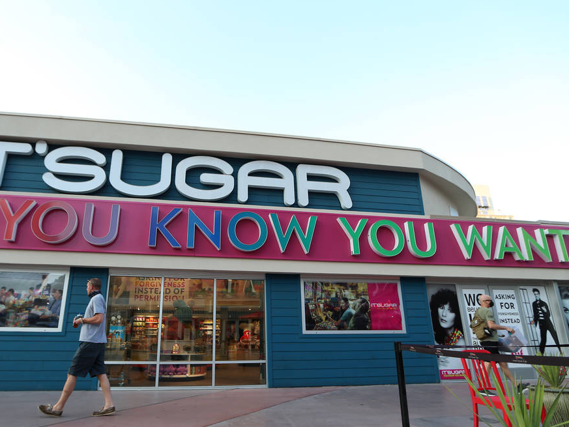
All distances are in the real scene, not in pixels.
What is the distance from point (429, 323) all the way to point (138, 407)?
6.53 m

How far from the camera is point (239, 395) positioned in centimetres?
672

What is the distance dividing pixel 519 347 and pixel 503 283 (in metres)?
1.50

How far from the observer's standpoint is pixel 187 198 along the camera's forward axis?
325 inches

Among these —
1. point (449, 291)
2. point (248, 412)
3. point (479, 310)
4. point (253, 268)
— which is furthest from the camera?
point (449, 291)

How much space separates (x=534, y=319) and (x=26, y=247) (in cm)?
1172

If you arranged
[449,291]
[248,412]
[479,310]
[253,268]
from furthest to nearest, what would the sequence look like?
[449,291], [253,268], [479,310], [248,412]

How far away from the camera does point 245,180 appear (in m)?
8.66

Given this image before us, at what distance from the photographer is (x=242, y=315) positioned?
7948 millimetres

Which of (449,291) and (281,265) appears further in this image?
(449,291)

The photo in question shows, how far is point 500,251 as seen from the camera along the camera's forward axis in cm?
941

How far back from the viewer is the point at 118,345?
23.3 ft

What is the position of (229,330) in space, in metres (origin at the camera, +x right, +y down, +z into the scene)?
(-1.17, 2.47, 7.80)

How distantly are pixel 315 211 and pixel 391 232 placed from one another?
6.18 ft

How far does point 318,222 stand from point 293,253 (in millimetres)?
933

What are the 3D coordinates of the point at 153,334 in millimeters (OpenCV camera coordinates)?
(-2686, 2478, 7360)

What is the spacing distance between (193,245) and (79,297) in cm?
248

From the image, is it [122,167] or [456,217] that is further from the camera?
[456,217]

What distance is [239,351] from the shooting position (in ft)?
25.5

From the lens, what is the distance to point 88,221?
7.10 metres

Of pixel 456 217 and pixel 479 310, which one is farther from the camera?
pixel 456 217

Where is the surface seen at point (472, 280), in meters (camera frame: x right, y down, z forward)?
(4.51, 1.64, 9.63)

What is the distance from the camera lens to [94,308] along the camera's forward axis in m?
5.02
